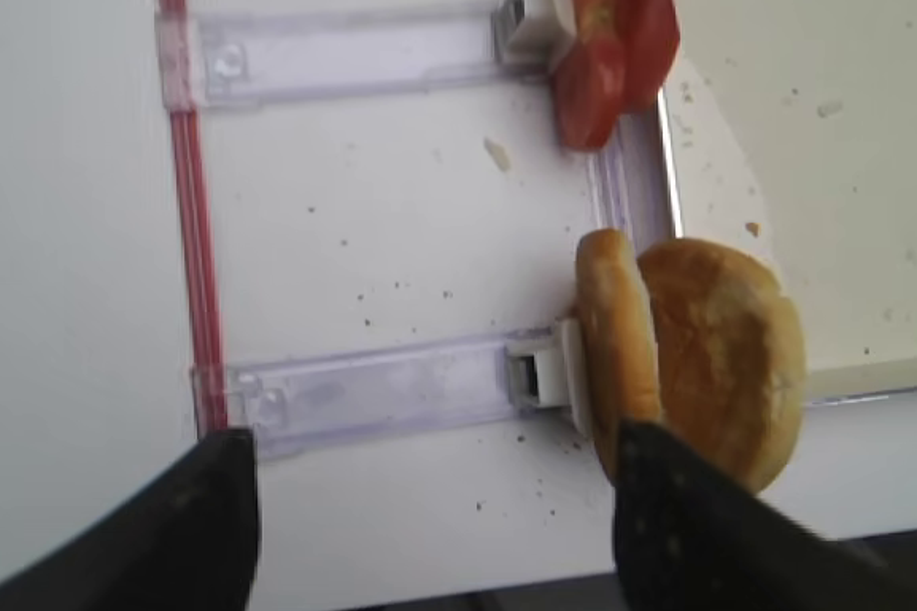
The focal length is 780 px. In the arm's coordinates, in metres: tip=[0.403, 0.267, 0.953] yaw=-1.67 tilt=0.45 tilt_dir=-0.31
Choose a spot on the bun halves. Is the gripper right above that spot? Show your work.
Bun halves: at (701, 363)
Going straight down, the gripper lands at: (384, 404)
Offset right in the image ≈ 0.100 m
Offset up in the image ≈ 0.015 m
Image right, in the arm's axes = (cos(yaw), sin(yaw)) = (cos(-1.67), sin(-1.67)) = (-0.099, -0.995)
Image up, in the arm's axes = (-sin(yaw), cos(yaw)) = (0.995, -0.099)
Move = offset right * image right + offset up * image up = 0.100 * (-0.099, -0.995) + 0.015 * (0.995, -0.099) = (0.005, -0.101) m
Goal = tip + move = (0.403, 0.267) + (0.005, -0.101) = (0.408, 0.166) m
Length of the move = sqrt(0.005^2 + (-0.101)^2) = 0.101 m
Lined up (within 0.02 m)? 0.101 >= 0.02, so no
